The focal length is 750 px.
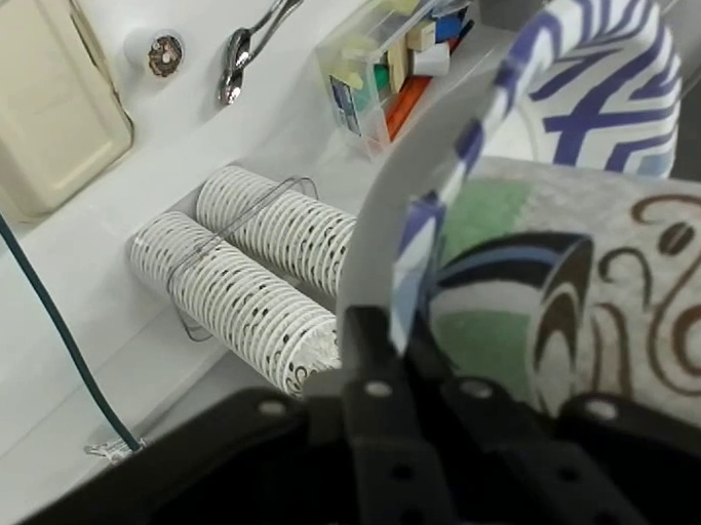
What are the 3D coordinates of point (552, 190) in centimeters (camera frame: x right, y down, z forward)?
(4.4, -1.6, 17.6)

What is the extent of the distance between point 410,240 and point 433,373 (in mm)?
28

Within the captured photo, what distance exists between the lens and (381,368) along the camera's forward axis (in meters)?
0.138

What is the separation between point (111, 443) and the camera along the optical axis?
760mm

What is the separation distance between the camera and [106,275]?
0.830 metres

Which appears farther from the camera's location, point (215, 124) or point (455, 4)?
point (455, 4)

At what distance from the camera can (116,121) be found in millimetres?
677

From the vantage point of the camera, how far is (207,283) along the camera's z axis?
0.759 meters

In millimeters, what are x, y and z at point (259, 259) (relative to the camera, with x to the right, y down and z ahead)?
(-102, -3, 829)

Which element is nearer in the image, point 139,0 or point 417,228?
point 417,228

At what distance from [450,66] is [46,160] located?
642 mm

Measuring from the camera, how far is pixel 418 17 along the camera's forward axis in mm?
952

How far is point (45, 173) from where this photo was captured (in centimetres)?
63.6

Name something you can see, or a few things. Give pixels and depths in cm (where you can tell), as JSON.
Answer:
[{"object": "cup", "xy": [596, 88], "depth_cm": 22.5}, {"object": "clear bin", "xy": [401, 44]}, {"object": "beige tray", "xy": [22, 74], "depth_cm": 58.7}]

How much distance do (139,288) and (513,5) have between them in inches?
26.88

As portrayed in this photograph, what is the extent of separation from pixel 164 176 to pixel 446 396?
754mm

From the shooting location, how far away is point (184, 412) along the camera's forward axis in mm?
835

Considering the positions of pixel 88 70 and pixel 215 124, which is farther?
pixel 215 124
